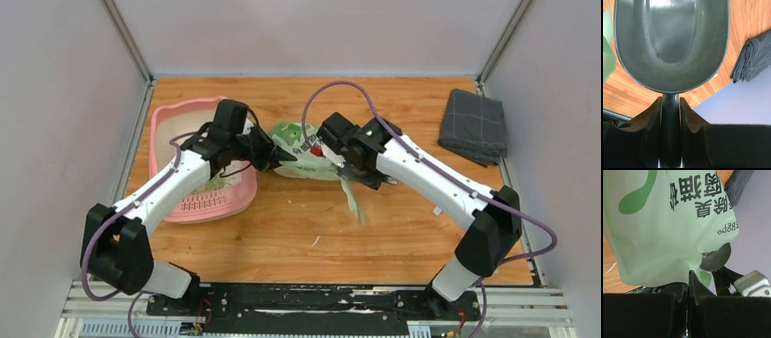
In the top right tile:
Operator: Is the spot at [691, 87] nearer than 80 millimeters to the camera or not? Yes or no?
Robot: no
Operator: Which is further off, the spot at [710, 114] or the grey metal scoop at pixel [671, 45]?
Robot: the spot at [710, 114]
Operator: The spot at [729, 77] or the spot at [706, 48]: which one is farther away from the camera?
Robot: the spot at [729, 77]
